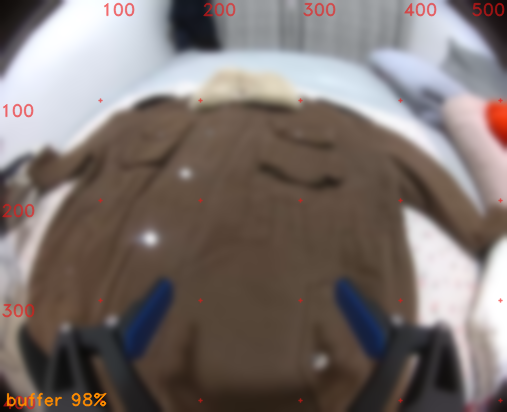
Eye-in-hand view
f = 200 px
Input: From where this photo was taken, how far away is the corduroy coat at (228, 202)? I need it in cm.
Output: About 22.0 centimeters
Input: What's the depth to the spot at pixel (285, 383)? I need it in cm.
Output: About 11.6 centimeters
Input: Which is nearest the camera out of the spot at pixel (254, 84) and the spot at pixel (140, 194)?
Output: The spot at pixel (140, 194)
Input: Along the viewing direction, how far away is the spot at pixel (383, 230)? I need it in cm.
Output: About 18.4 centimeters
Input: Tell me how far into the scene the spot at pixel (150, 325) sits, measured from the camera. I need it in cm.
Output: About 7.6 centimeters
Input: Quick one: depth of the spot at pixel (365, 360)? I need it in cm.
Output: About 12.2 centimeters
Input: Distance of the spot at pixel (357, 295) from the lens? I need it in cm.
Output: About 8.4 centimeters
